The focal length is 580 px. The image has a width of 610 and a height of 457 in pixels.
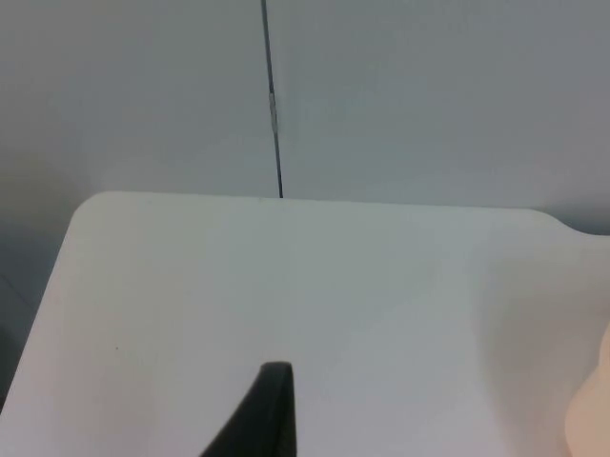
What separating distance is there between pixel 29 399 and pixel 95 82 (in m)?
0.28

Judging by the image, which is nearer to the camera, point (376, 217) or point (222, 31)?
point (222, 31)

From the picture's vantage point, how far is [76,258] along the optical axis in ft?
1.91

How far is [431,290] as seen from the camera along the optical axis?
21.95 inches

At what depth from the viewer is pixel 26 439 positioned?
0.48 meters

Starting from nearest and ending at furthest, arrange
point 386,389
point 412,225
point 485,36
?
point 485,36 → point 386,389 → point 412,225

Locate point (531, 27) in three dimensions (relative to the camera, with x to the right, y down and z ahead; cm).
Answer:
(16.3, -15.5, 43.1)

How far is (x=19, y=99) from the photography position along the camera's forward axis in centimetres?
52.3

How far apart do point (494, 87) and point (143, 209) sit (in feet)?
1.20

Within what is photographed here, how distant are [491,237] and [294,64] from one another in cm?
27.0

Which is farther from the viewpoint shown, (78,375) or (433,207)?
(433,207)

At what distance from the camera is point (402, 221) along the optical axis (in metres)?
0.61

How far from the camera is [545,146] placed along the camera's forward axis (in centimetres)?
53.5

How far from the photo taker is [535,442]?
0.47m

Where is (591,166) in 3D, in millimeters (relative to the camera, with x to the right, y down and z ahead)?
(265, -69, 554)

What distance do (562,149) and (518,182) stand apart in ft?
0.19

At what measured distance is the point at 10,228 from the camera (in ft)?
2.30

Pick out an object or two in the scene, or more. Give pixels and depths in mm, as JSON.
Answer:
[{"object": "box", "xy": [591, 419], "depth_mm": 426}]
